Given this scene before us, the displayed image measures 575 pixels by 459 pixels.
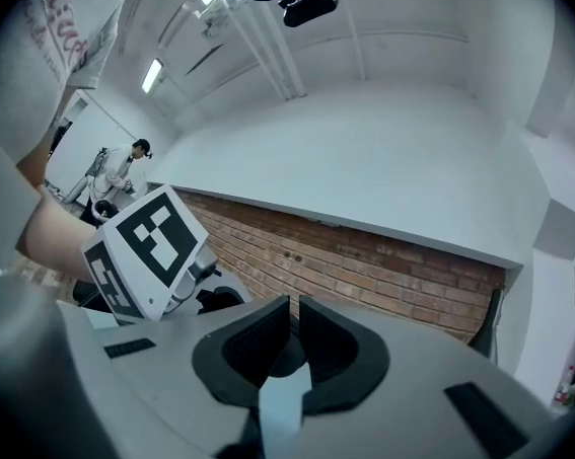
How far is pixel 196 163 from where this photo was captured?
1.656 m

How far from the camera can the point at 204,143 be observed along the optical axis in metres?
1.852

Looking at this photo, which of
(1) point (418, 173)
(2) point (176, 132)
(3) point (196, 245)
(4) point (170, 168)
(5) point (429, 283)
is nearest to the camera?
(3) point (196, 245)

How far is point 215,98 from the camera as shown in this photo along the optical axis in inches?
76.82

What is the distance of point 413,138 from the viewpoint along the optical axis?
0.634 meters

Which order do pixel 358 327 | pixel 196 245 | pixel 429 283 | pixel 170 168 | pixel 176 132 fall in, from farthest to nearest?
pixel 176 132, pixel 170 168, pixel 429 283, pixel 196 245, pixel 358 327

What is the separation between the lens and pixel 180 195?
1.854 meters

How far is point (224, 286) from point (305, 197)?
0.675 meters

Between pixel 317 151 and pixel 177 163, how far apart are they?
235.0cm

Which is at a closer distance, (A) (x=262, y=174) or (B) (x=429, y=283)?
(B) (x=429, y=283)

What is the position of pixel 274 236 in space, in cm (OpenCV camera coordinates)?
(-8.0, 4.3, 92.9)

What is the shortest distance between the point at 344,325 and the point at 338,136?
106.5 cm

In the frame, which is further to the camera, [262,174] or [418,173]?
[262,174]

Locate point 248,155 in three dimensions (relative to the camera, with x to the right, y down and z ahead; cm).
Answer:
(-32.4, -61.5, 118.4)

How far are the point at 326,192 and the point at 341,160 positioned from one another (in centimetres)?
22.3

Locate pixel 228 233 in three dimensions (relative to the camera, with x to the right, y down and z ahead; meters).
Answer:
(-0.438, 0.032, 1.109)

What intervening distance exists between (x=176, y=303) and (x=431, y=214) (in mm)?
791

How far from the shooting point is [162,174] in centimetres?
227.5

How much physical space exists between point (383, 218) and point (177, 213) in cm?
67.1

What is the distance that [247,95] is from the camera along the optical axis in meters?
1.747

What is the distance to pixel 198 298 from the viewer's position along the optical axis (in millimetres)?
135

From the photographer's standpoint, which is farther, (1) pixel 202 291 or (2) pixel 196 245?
(1) pixel 202 291

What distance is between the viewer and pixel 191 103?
7.106 feet
